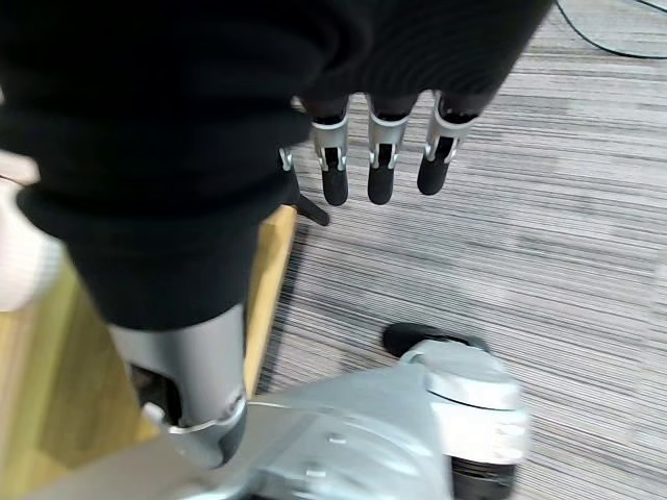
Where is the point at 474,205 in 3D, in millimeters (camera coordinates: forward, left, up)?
(581, -277, 107)

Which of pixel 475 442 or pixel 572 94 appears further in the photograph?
pixel 572 94

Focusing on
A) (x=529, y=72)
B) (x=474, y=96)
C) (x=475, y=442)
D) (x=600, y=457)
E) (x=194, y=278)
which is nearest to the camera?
(x=194, y=278)

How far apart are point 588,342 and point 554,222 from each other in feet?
0.622

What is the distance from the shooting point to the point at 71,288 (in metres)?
0.282

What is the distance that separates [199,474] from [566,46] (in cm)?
78.4

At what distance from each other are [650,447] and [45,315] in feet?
2.453

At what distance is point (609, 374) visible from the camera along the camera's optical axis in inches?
18.94

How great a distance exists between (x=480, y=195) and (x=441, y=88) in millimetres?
570

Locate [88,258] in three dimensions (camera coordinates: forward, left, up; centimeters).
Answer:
(4.7, 3.3, 0.1)

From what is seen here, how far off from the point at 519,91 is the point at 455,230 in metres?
0.266

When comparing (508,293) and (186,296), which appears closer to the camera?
(186,296)

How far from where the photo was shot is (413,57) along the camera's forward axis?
0.065 meters

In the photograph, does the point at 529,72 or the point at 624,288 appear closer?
the point at 624,288

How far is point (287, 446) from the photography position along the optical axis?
0.106m

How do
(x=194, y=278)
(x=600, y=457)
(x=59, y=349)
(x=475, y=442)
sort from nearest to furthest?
1. (x=194, y=278)
2. (x=475, y=442)
3. (x=59, y=349)
4. (x=600, y=457)

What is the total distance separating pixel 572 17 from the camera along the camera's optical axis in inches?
22.04

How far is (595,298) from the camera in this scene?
1.642 feet

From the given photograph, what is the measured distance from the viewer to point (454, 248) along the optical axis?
58.4cm

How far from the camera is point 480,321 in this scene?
55.3 centimetres

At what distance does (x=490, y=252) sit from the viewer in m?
0.562

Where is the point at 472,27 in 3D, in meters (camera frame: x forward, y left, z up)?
(0.060, -0.028, 0.044)

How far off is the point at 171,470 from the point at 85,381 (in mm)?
289
